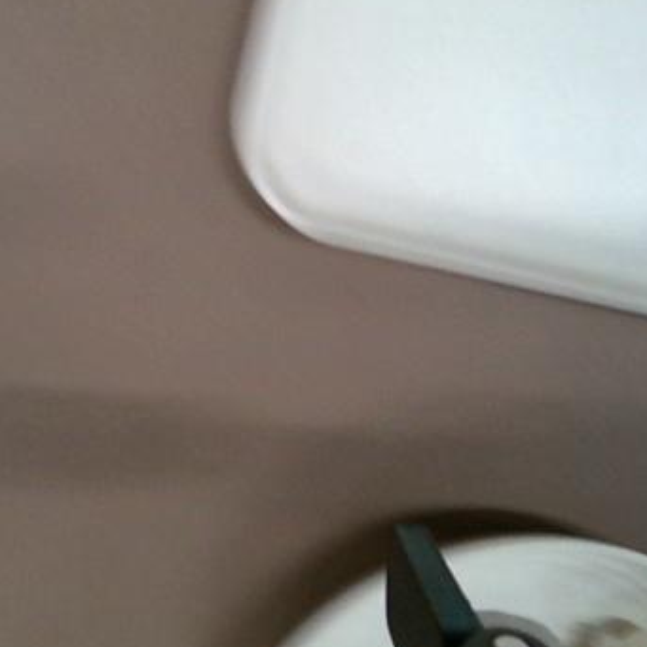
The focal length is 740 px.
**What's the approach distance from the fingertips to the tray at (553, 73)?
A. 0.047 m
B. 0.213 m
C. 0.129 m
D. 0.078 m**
D

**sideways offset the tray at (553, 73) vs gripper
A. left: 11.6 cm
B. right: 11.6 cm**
B

